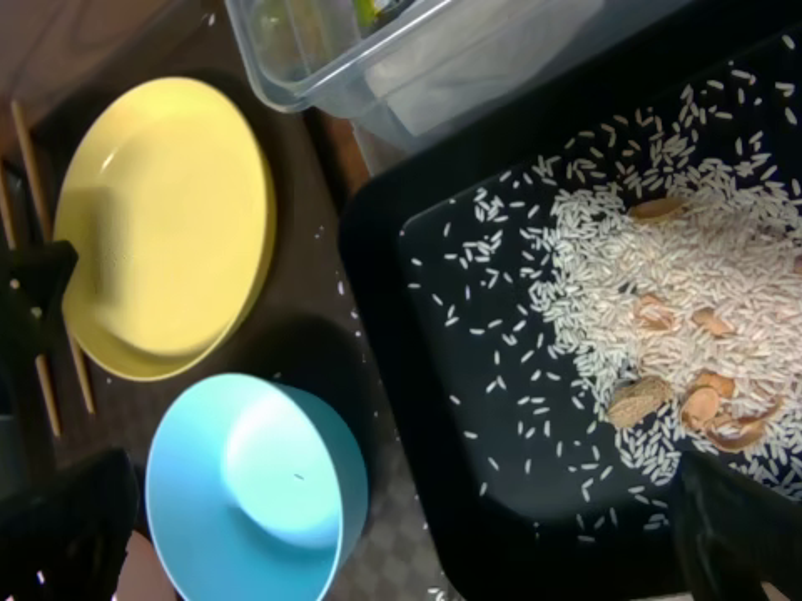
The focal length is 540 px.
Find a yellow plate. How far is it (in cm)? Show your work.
Position in the image: (164, 216)
Edges: (149, 82), (181, 370)
Size in the image = sqrt((181 - 149)^2 + (370 - 82)^2) = 290 px
Real size ≈ 17.8 cm
Depth = focal length * real size / size in the image = 540 * 17.8 / 290 = 33.1 cm
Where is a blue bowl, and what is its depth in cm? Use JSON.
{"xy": [258, 476], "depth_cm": 29.8}
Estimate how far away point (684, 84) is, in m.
0.217
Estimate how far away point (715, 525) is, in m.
0.084
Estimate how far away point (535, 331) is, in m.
0.239
